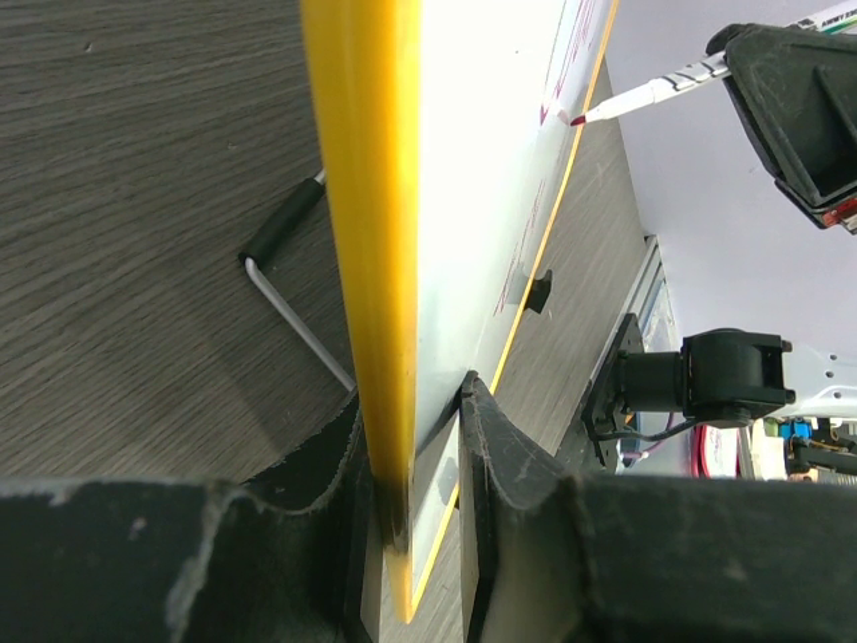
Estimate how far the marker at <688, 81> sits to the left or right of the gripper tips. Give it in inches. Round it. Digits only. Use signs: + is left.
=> -4
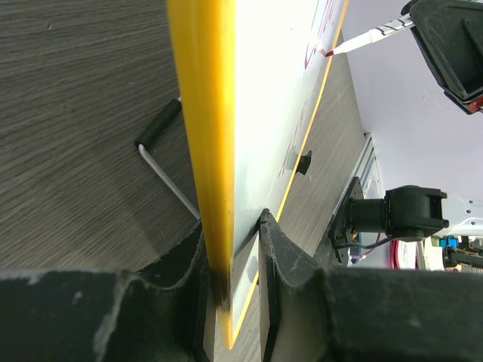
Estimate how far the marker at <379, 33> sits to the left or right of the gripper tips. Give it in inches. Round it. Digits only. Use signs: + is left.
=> -4
